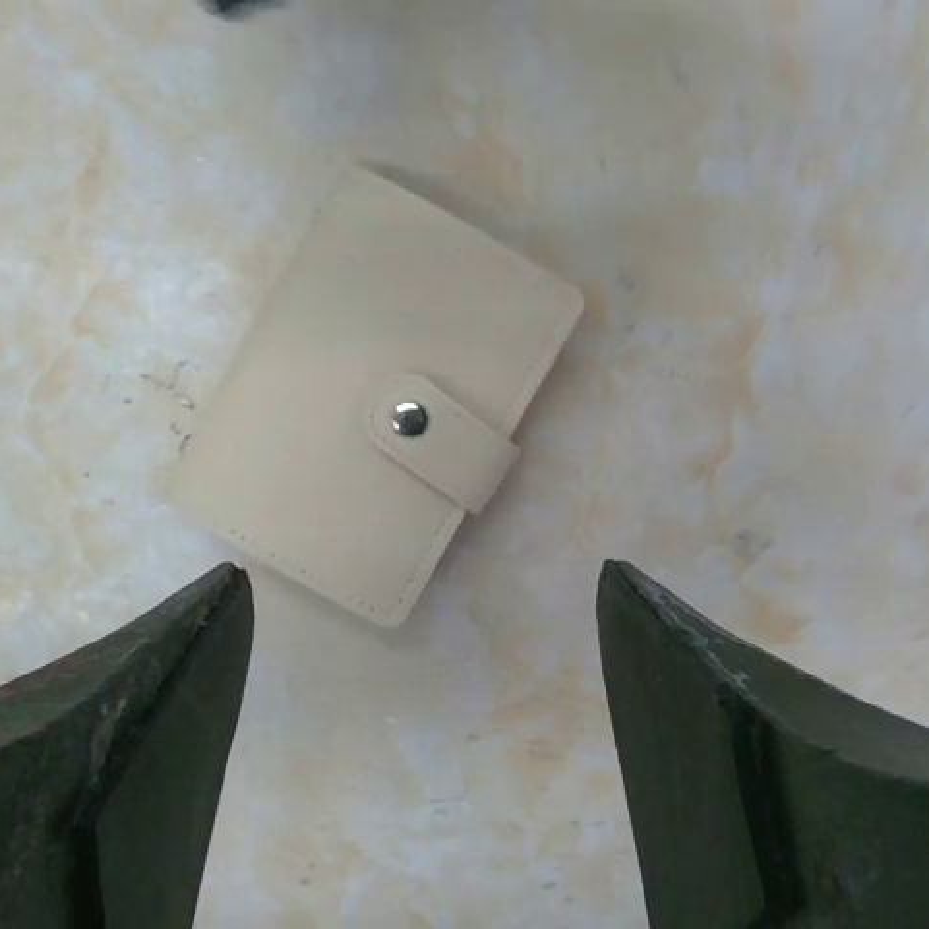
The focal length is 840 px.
In the left-right direction, the card holder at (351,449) is displaced from the claw by 0.021 m to the left.
The remaining forward travel before the fingers are even with the card holder is 0.067 m.
